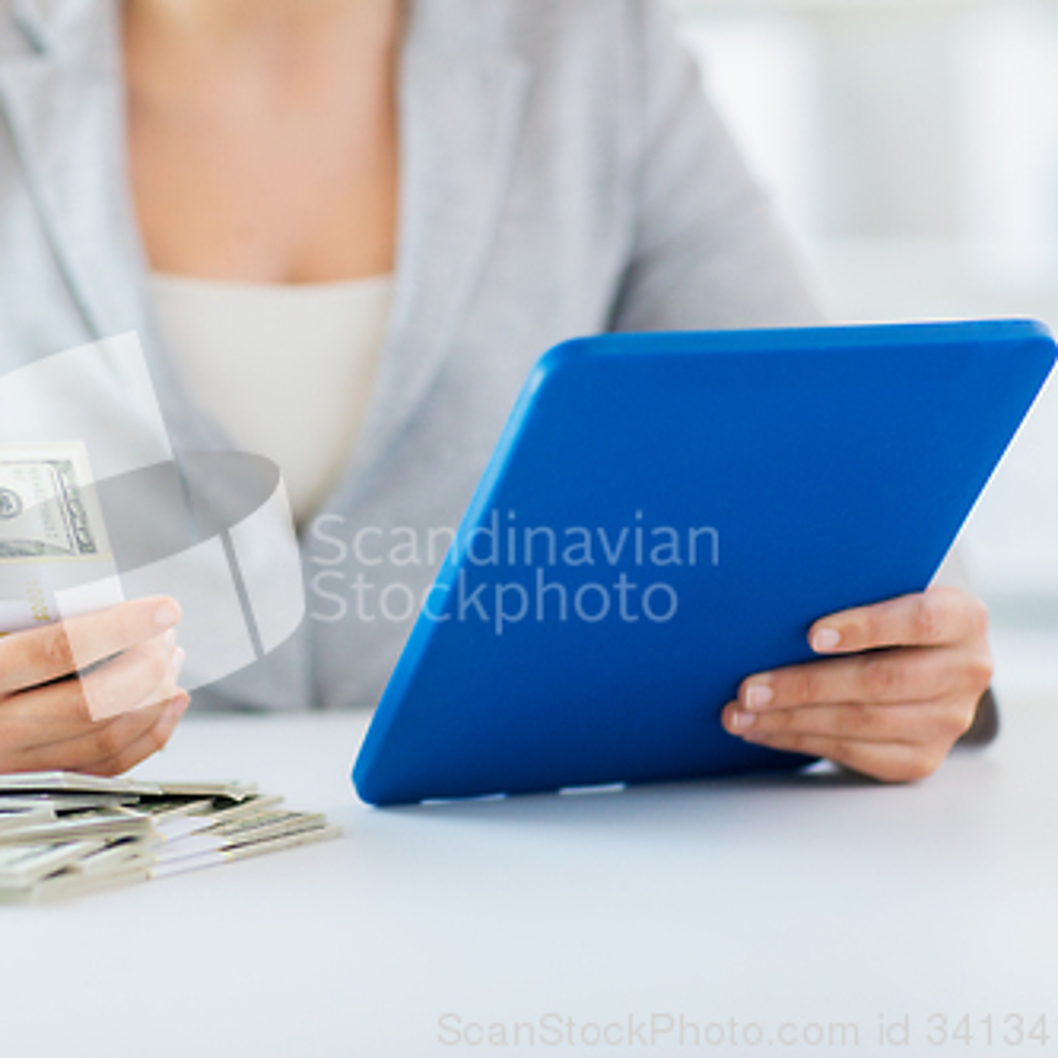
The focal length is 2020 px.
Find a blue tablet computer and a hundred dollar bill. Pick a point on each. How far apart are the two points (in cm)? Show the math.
Blue tablet computer: pixel (687, 544), depth ≈ 69.7 cm
Hundred dollar bill: pixel (7, 535), depth ≈ 71.0 cm
Offset across the image ≈ 23.7 cm
Depth offset = 71.0 - 69.7 = 1.3 cm
Total distance = sqrt(offset across the image^2 + depth offset^2) = sqrt(23.7^2 + 1.3^2) = 23.7 cm
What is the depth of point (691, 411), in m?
0.654
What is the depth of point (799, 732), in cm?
79.7
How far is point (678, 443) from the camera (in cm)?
66.3
